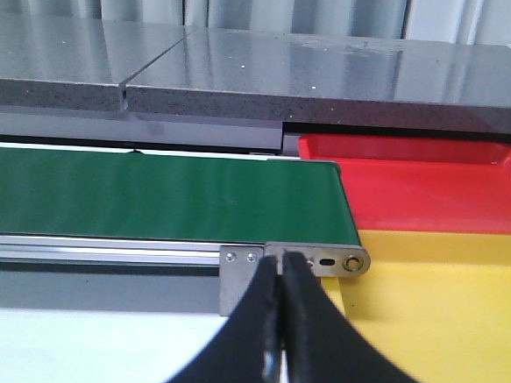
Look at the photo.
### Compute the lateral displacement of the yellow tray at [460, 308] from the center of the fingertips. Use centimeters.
Right 14.9 centimeters.

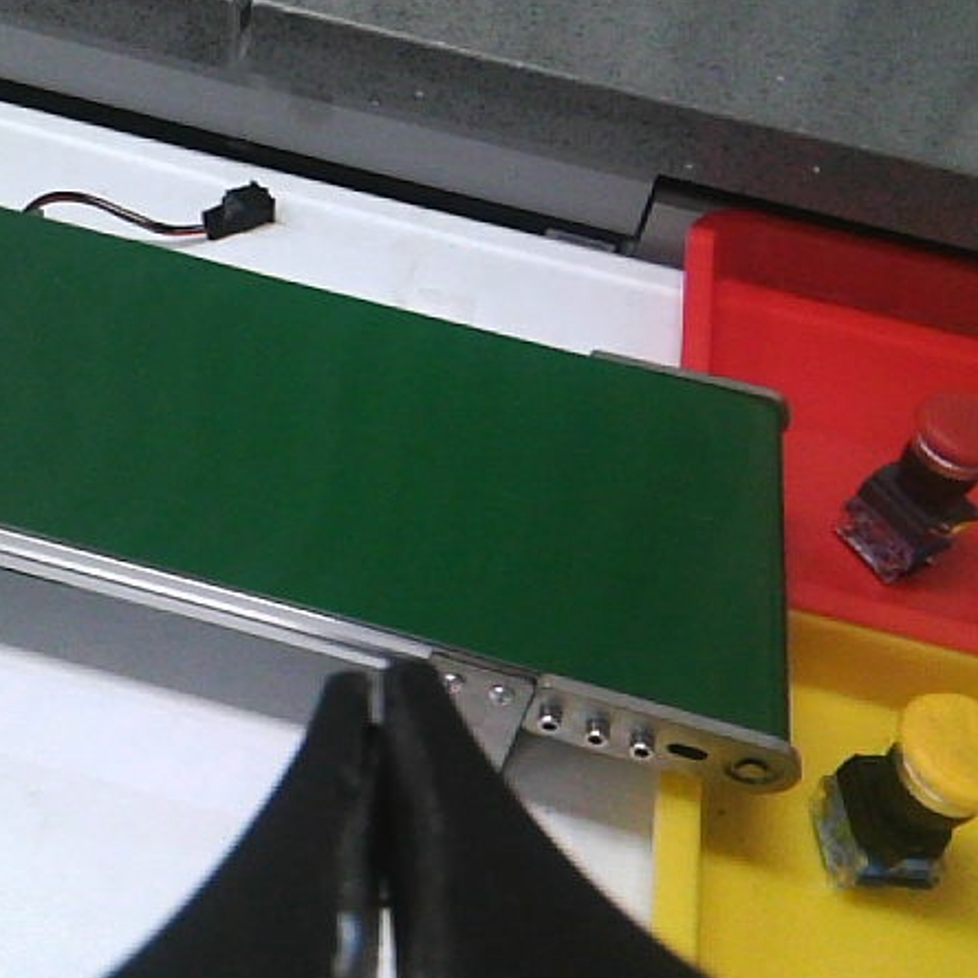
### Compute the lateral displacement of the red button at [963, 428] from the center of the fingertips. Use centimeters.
Right 21.7 centimeters.

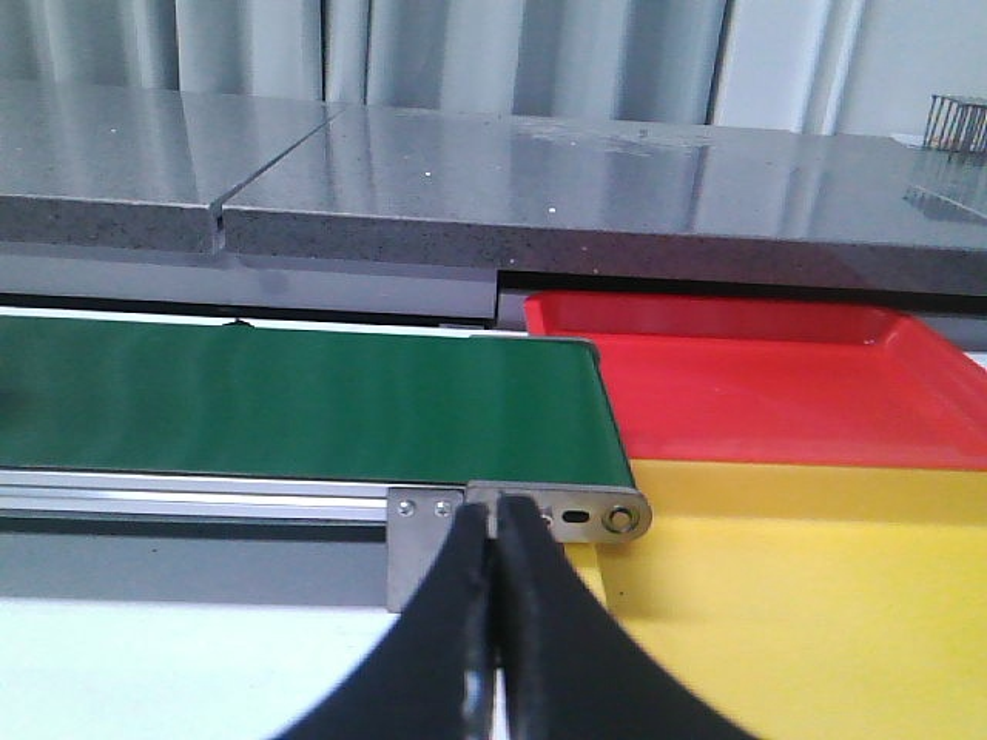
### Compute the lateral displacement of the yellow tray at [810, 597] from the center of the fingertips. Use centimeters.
Right 15.0 centimeters.

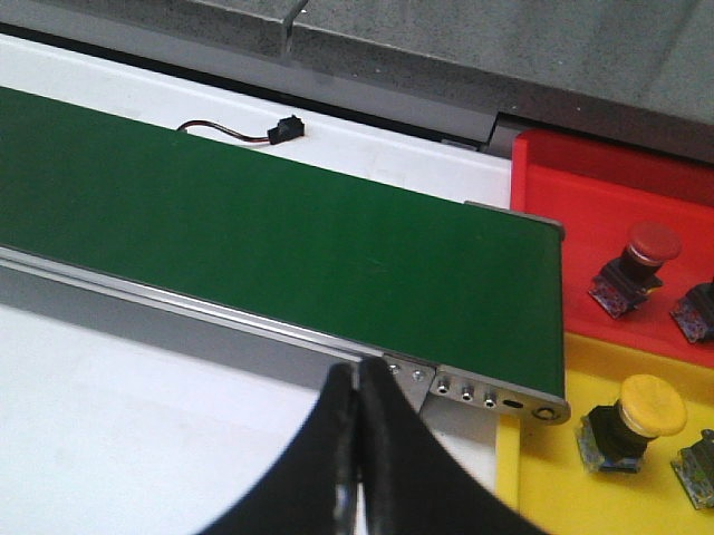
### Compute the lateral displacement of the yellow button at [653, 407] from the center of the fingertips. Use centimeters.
Right 16.7 centimeters.

